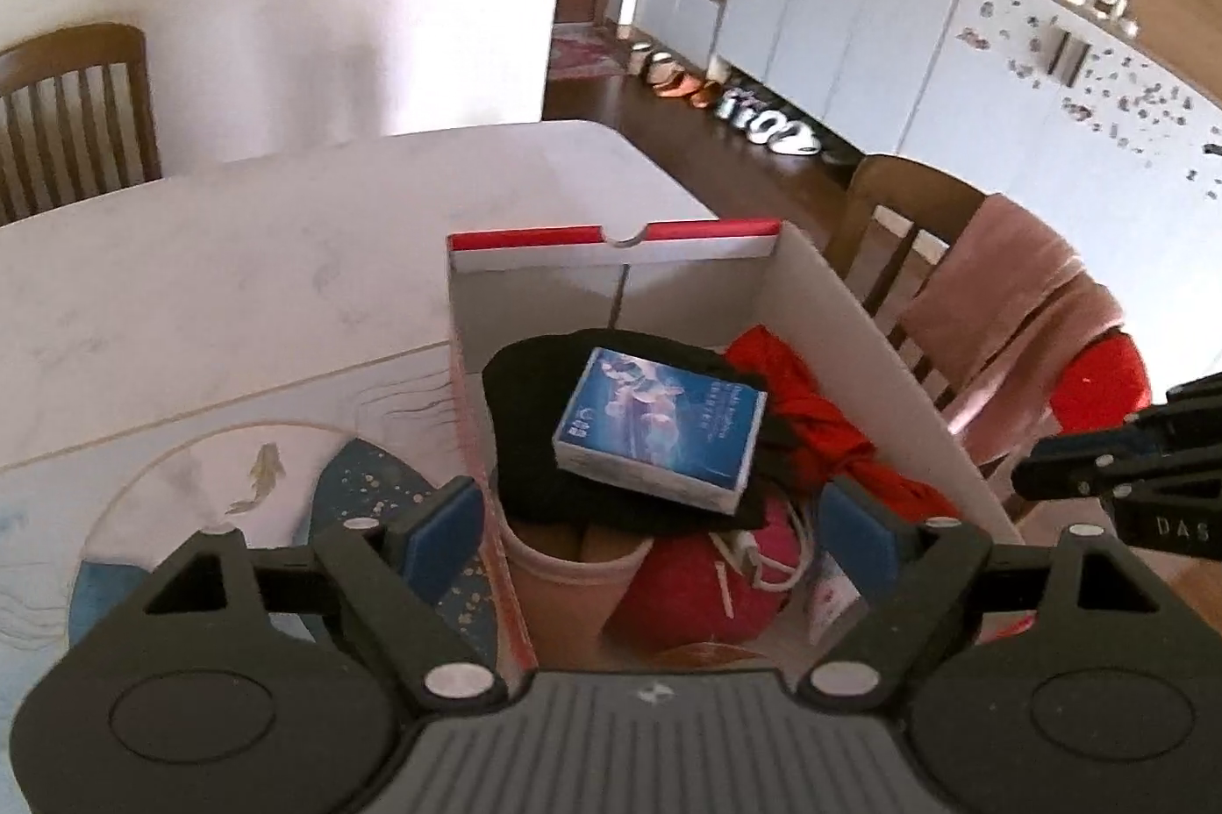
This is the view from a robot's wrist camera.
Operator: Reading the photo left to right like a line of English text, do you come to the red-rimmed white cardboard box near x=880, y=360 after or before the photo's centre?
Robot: After.
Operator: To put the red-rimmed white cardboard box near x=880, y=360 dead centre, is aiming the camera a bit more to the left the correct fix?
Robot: No.
